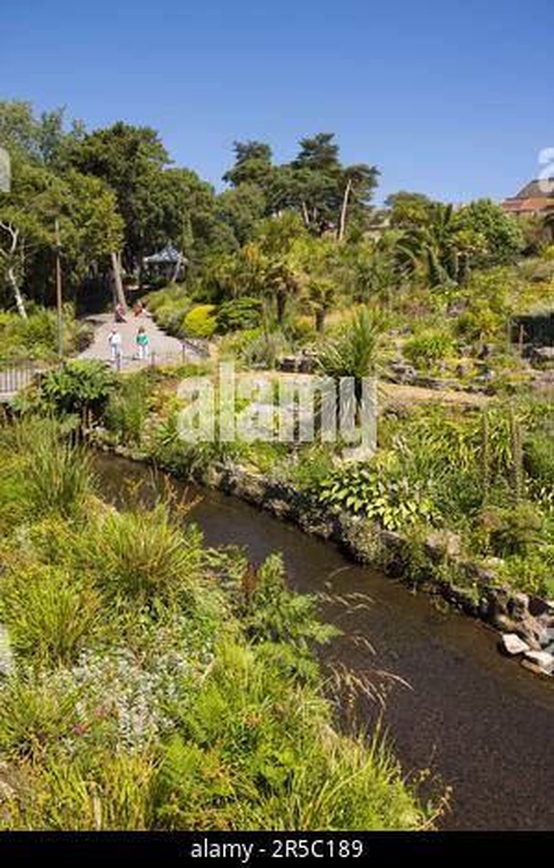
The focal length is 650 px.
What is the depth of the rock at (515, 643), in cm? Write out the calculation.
Endpoints: (500, 646), (529, 646)
Actual span ≈ 31.4 cm
Span in pixels = 529 - 500 = 29 px
Depth = focal length * actual span / span in pixels = 650 * 31.4 / 29 = 703.8 cm
